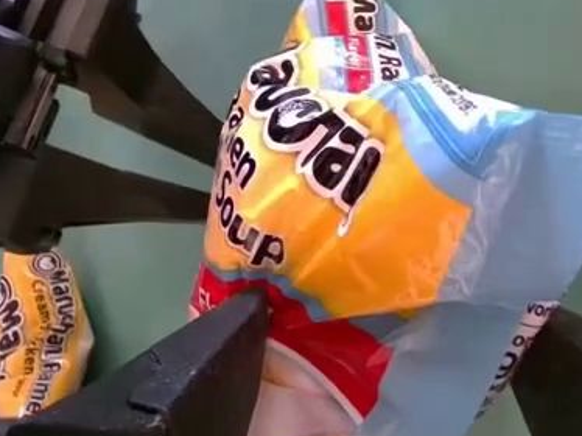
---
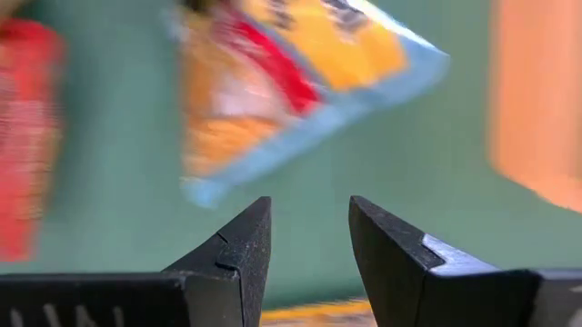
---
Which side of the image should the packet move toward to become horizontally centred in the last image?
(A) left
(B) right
(B) right
